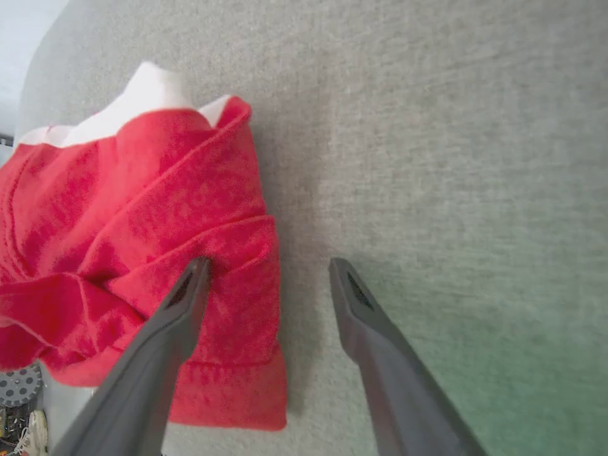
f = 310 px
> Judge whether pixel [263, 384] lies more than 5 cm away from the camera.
Yes.
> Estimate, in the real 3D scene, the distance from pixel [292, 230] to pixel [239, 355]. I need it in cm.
Estimated: 5.1 cm.
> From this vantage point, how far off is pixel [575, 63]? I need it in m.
Close to 0.083 m.
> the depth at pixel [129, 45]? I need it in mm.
It's about 211 mm away.
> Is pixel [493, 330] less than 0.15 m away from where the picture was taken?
Yes.
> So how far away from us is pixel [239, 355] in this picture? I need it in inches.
4.4 in from the camera.
